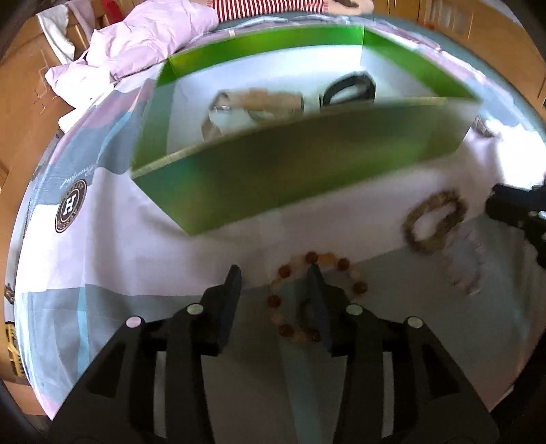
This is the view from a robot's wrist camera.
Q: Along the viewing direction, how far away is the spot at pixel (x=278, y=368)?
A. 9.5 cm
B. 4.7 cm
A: A. 9.5 cm
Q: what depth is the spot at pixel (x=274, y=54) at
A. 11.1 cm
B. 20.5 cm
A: B. 20.5 cm
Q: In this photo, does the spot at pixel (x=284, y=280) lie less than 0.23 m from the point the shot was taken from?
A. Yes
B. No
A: A. Yes
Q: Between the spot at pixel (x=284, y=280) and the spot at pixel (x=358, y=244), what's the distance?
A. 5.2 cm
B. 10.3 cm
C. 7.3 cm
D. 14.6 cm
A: A. 5.2 cm
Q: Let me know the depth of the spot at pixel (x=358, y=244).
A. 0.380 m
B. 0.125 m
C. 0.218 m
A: B. 0.125 m
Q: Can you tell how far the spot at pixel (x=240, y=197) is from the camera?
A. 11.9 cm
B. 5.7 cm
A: A. 11.9 cm
